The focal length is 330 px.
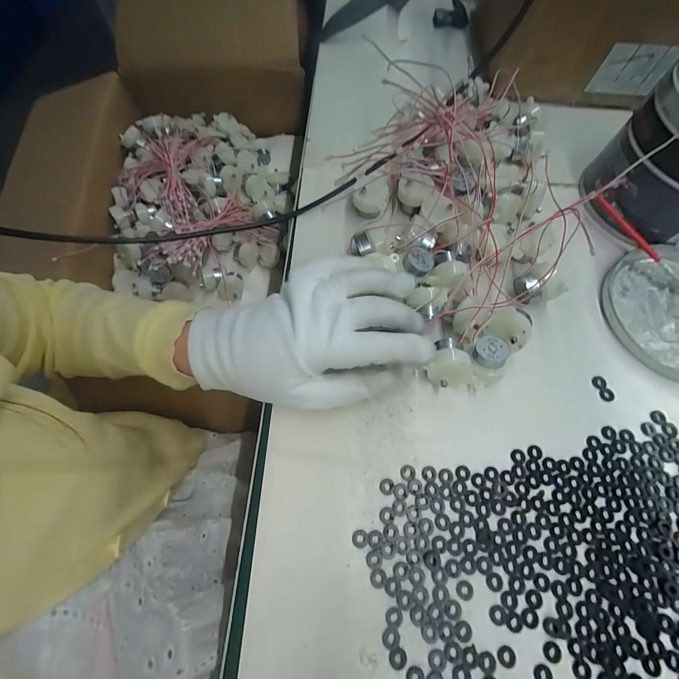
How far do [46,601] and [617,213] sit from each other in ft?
1.612

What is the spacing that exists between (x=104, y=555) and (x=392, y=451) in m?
0.186

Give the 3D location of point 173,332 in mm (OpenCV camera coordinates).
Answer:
(-128, -5, 257)

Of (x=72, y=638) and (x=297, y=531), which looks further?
(x=297, y=531)

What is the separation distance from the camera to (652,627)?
0.208m

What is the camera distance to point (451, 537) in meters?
0.223

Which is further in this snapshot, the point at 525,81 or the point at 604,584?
the point at 525,81

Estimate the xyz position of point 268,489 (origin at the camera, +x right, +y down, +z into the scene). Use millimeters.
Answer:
(-49, 103, 230)

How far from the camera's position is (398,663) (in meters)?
0.196

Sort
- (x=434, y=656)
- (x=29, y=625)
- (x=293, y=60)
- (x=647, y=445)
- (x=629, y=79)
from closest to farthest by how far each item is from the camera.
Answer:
(x=29, y=625) < (x=434, y=656) < (x=647, y=445) < (x=629, y=79) < (x=293, y=60)

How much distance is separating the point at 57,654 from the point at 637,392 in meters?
0.399

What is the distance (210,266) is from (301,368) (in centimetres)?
29.7

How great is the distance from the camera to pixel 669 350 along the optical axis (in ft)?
0.914

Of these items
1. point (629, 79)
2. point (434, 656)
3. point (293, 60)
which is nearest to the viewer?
point (434, 656)

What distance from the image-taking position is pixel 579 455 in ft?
0.808

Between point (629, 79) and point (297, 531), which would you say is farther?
point (629, 79)

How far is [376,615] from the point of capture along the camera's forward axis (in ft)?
0.672

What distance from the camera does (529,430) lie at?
253mm

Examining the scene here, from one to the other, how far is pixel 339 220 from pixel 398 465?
0.770 feet

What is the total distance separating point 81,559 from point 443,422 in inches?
9.30

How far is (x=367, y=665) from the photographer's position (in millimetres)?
195

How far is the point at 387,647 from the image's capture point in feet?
0.652

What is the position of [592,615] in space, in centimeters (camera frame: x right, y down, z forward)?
(15.9, 17.3, 21.0)
